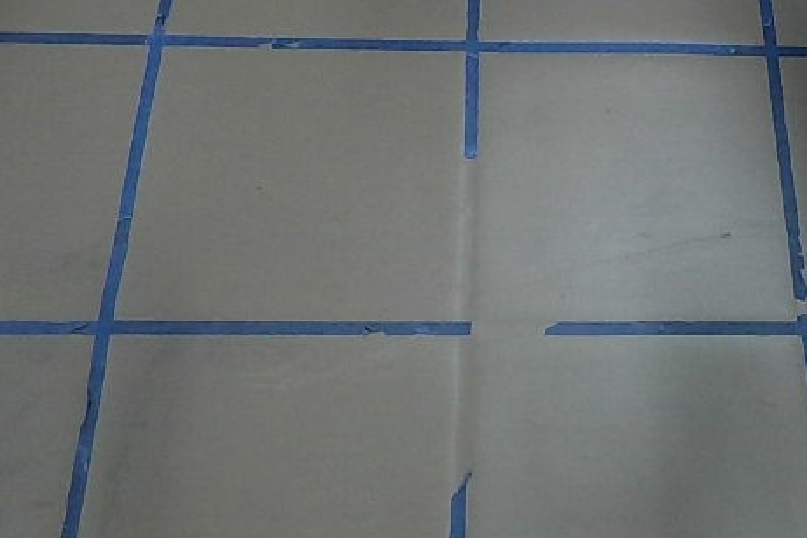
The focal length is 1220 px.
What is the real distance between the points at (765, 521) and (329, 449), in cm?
29.1
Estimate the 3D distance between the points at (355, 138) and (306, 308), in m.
0.139
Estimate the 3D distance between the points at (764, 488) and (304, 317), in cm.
33.4
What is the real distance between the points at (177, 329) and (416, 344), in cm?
16.6
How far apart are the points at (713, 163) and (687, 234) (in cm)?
6.7
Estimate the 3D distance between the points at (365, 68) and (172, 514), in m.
0.356
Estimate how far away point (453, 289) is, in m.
0.864
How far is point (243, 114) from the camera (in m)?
0.931
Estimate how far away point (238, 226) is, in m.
0.886
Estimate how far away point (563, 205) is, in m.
0.901
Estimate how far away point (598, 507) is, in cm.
79.7
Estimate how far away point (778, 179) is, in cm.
92.5
